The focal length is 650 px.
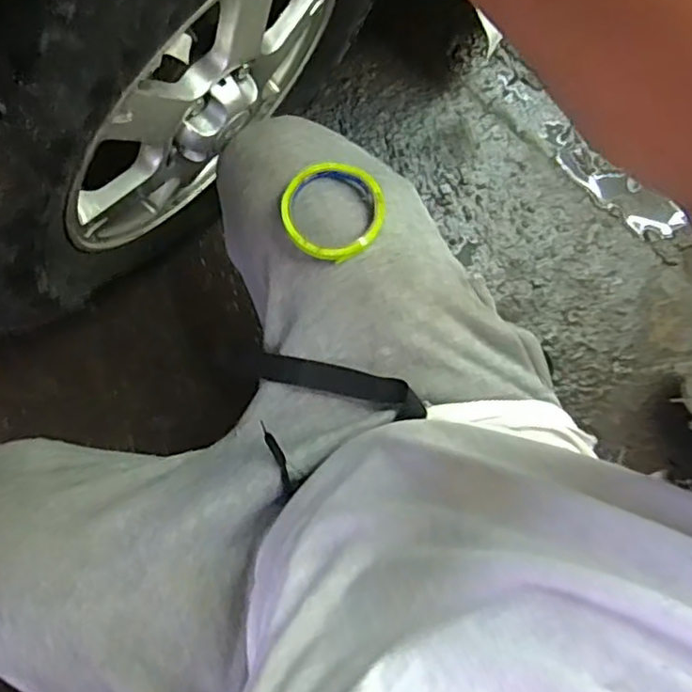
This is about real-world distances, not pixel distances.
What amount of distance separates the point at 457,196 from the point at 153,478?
60.5cm

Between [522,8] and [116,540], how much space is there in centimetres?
50.4

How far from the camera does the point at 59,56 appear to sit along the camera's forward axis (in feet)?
1.115

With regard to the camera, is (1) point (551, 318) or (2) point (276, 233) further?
(1) point (551, 318)

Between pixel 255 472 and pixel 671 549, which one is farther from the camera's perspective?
pixel 255 472

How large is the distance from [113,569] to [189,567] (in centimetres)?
6.1

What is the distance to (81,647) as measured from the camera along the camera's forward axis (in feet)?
1.718

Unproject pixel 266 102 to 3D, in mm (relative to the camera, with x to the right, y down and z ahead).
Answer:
(-102, -314, 772)

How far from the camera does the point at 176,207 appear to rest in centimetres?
76.9

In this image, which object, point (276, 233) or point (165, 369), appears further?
point (165, 369)

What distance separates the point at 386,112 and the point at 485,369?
52.5cm

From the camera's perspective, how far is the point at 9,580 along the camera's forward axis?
1.705 ft

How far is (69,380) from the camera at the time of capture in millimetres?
862

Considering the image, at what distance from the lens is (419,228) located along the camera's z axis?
2.059ft

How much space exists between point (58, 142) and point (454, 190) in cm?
68.3

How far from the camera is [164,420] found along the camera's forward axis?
866 millimetres

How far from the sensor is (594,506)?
337 mm

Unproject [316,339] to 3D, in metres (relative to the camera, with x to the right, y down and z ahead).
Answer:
(-0.031, -0.013, 0.598)

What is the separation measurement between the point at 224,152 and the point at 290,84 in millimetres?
202

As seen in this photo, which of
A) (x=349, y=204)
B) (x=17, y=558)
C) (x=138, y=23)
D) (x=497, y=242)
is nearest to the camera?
(x=138, y=23)

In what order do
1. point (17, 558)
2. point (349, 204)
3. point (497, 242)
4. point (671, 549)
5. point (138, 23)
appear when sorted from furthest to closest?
1. point (497, 242)
2. point (349, 204)
3. point (17, 558)
4. point (138, 23)
5. point (671, 549)

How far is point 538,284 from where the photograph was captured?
0.980 m

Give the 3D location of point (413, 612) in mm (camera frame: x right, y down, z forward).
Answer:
(29, 128, 365)
